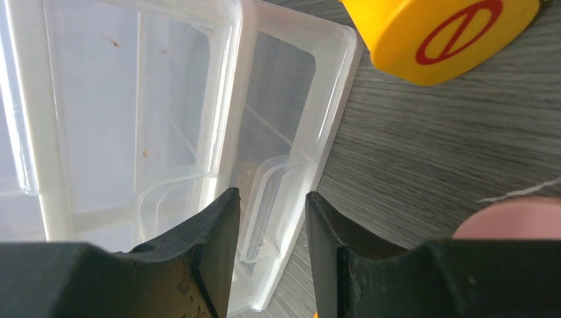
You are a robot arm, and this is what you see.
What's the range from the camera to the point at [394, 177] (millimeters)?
around 138 mm
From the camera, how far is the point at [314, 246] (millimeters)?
around 112 mm
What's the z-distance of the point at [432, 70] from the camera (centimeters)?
around 9.8 cm
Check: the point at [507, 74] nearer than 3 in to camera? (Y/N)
N
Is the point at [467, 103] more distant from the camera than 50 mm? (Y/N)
Y
